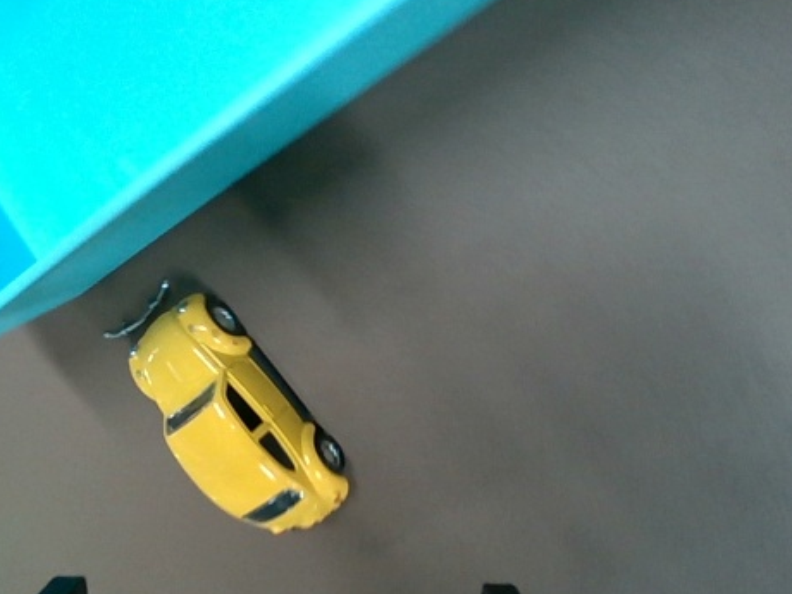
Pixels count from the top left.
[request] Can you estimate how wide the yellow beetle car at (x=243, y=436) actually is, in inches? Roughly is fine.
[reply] It's about 2 inches across.
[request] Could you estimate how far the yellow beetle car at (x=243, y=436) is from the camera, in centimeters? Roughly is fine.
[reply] The yellow beetle car at (x=243, y=436) sits about 25 centimeters away.
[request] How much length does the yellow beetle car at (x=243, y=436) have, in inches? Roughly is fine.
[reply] It's 4 inches long.
